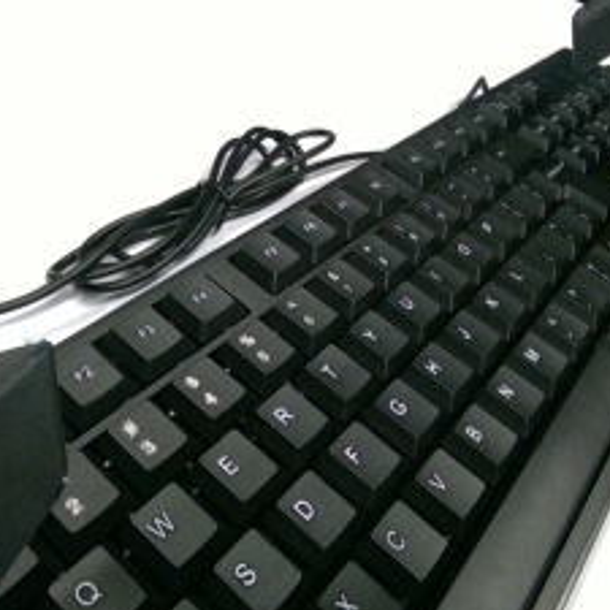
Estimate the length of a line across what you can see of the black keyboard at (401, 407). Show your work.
True span ≈ 13.4 cm
Edges: (147, 290), (605, 501)
Span in pixels = sqrt((605 - 147)^2 + (501 - 290)^2) = 504 px
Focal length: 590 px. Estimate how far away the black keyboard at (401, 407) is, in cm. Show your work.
Distance = focal length * true span / span in pixels = 590 * 13.4 / 504 = 15.7 cm
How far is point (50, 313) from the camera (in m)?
0.17
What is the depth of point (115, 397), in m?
0.14
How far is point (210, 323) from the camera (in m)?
0.16
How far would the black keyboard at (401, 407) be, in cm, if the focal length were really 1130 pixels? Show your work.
Distance = focal length * true span / span in pixels = 1130 * 13.4 / 504 = 30.0 cm
